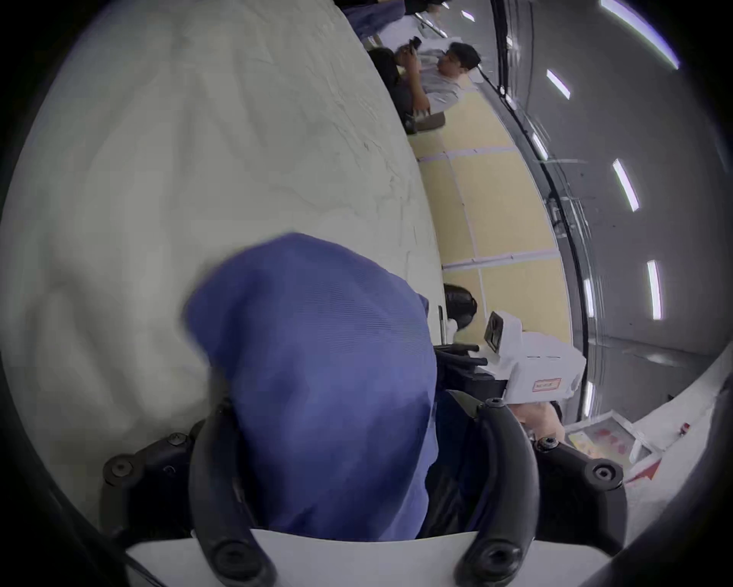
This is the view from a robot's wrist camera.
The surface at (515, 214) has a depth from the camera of 51 inches.
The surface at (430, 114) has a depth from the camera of 40 inches.
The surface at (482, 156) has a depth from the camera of 56 inches.
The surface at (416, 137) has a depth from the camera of 64 inches.
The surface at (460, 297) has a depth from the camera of 48 inches.
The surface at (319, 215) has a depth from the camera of 5 inches.
